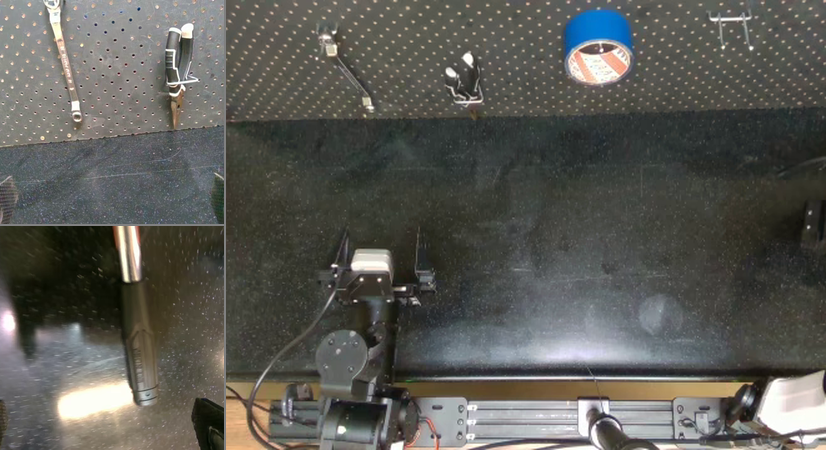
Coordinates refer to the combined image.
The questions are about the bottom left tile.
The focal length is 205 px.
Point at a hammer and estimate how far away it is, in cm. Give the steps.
Position in the image: (138, 344)
Opposite edges: (122, 317), (148, 313)
Size in pixels = √((148 − 122)² + (317 − 313)²) = 26 px
True size ≈ 1.6 cm
Depth = focal length × true size ÷ size in pixels = 205 × 1.6 ÷ 26 = 12.6 cm
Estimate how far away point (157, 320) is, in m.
0.135
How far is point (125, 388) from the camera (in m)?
0.149
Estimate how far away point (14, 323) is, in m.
0.120
